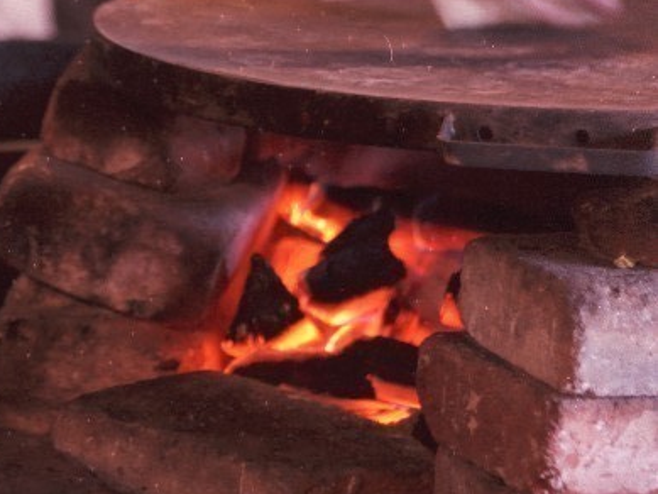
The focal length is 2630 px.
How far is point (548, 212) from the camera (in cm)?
154.0
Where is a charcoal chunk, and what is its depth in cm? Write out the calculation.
Location: (340, 369)
Endpoints: (234, 373), (416, 361)
Size in pixels = sqrt((416 - 234)^2 + (373 - 361)^2) = 182 px
Real size ≈ 10.9 cm
Depth = focal length * real size / size in pixels = 2630 * 10.9 / 182 = 157.5 cm
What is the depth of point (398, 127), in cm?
134.0
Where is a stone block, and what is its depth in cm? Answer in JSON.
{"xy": [256, 464], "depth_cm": 144.1}
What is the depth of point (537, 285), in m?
1.349
